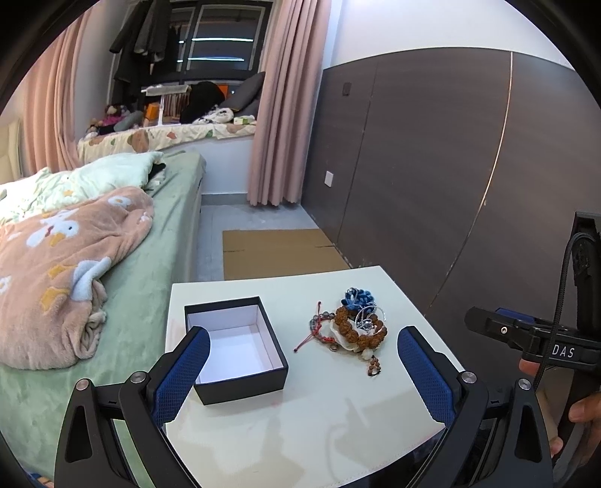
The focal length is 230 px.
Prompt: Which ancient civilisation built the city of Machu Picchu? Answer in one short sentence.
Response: The Inca built Machu Picchu in the 15th century.

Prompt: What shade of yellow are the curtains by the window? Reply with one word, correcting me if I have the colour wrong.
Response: Pink

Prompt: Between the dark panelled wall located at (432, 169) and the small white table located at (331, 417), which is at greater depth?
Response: The dark panelled wall.

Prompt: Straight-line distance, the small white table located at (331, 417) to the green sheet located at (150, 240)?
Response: Approximately 525 millimetres.

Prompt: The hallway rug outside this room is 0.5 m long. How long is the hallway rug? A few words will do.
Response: 0.5 m long

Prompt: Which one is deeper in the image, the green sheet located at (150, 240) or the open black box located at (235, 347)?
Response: The green sheet.

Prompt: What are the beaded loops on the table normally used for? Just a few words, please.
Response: Wearing as jewellery

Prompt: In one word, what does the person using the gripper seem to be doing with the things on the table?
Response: Tidying

